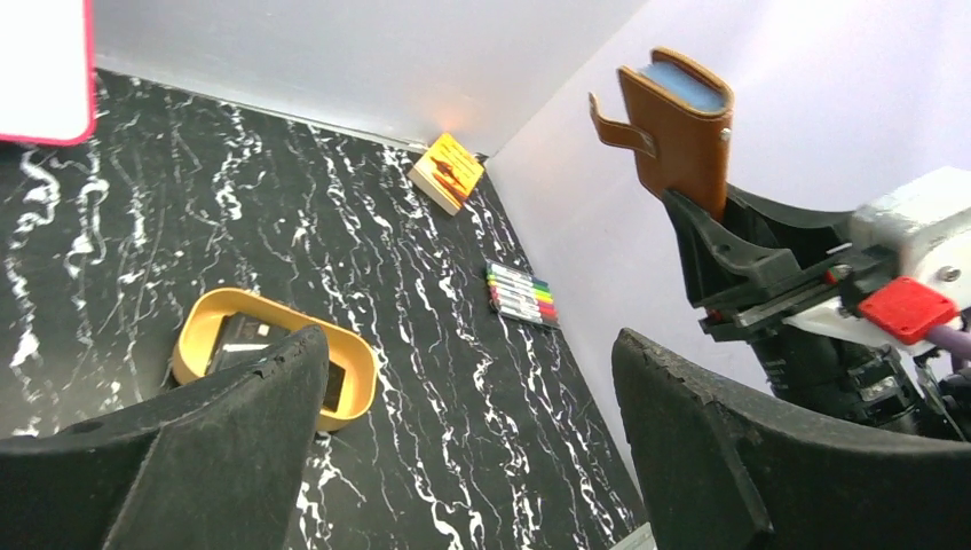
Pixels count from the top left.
If the gripper stays where it is, which is farther from its fingertips, the black card seen at <245, 342> or the card holder seen at <678, 132>?
=> The black card
Tell me which is closer to the gripper's fingertips, the pale blue card seen at <687, 87> or the tan tray seen at <348, 384>.
=> The pale blue card
